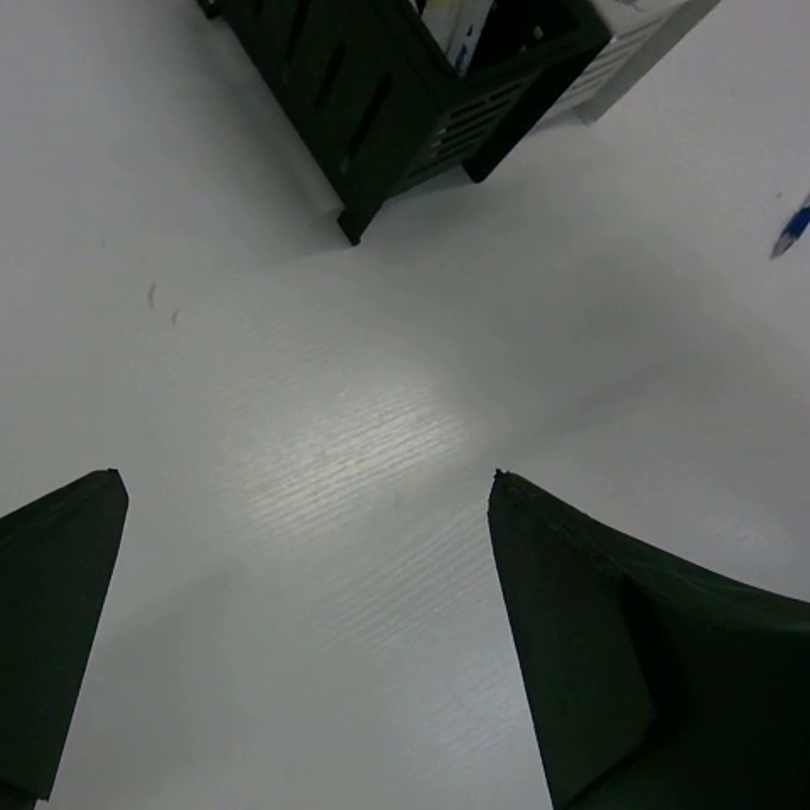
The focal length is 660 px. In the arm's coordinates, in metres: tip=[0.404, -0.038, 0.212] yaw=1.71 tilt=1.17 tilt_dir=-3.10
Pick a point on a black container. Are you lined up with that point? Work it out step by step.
Black container: at (378, 105)
Spot straight below the gripper: (230, 551)
Offset right in the image ≈ 0.056 m
Offset up in the image ≈ 0.202 m
Image right, in the arm's axes = (cos(yaw), sin(yaw)) = (cos(1.71), sin(1.71)) = (-0.139, 0.990)
Image up, in the arm's axes = (-sin(yaw), cos(yaw)) = (-0.990, -0.139)
Move = offset right × image right + offset up × image up = 0.056 × (-0.139, 0.990) + 0.202 × (-0.990, -0.139) = (-0.208, 0.027) m
Target = tip + move = (0.404, -0.038) + (-0.208, 0.027) = (0.196, -0.011) m
Length of the move = √((-0.208)² + 0.027²) = 0.210 m
Lined up (within 0.02 m)? 0.210 ≥ 0.02, so no
